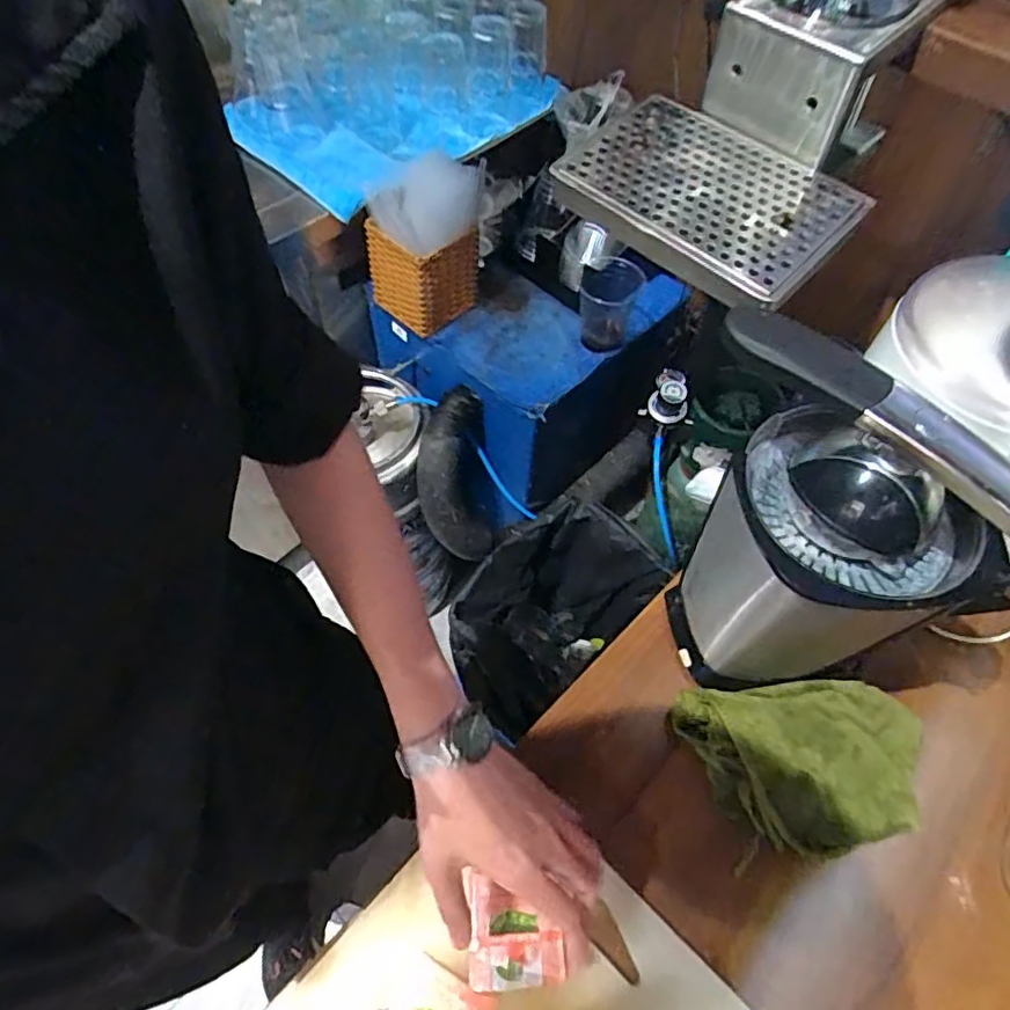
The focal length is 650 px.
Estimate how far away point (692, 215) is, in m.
0.552
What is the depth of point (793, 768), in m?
0.492
